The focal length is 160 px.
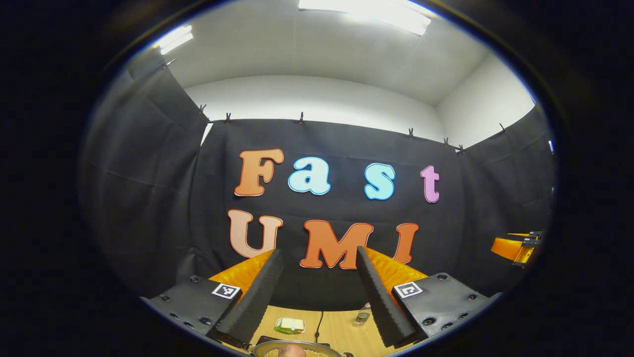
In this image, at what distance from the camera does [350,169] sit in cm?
79.6

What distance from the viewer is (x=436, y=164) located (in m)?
0.826

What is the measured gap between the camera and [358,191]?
30.35 inches

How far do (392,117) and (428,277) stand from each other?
1849 mm

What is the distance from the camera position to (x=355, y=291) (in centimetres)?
65.2

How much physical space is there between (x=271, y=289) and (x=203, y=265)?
3.255ft

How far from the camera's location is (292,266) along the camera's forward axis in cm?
69.3

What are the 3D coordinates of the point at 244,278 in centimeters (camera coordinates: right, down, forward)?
(-5.0, 7.8, 8.2)

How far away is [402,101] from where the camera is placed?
1.600m

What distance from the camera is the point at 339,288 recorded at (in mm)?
660

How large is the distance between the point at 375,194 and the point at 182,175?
42.13 inches

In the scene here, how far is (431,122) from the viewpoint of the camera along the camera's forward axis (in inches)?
61.62

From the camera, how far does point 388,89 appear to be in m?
1.726

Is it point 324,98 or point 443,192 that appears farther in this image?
point 324,98

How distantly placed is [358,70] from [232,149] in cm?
187.4

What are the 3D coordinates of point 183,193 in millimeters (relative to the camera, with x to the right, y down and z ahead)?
(-769, 91, 675)

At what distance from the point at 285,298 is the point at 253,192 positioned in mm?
718

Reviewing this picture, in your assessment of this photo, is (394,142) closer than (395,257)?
No

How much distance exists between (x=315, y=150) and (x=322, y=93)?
1160 mm

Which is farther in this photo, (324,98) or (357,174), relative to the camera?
(324,98)

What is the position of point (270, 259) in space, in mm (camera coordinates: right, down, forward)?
(-40, 79, 119)
